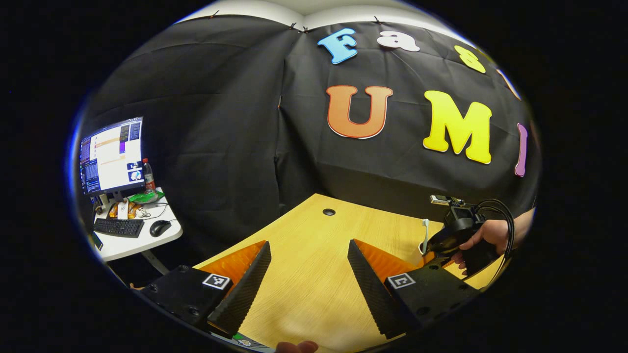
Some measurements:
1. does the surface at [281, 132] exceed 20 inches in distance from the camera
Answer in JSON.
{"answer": true}
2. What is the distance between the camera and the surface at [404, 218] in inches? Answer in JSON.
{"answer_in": 21.0}
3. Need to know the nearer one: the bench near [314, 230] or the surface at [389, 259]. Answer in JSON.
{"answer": "surface at [389, 259]"}
